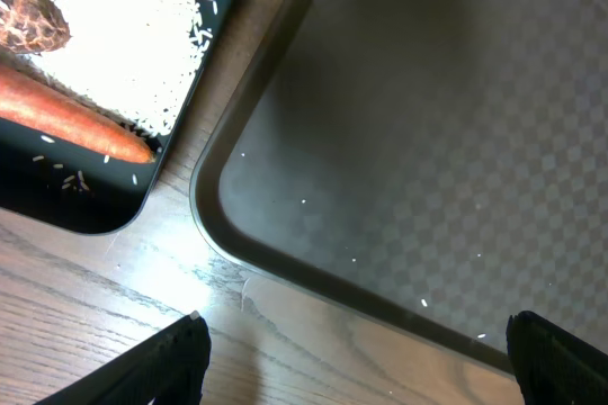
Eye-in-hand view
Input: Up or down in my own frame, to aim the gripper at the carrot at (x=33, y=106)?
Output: Up
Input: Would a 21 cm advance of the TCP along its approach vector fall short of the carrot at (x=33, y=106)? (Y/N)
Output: N
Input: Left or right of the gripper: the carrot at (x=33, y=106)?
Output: Left
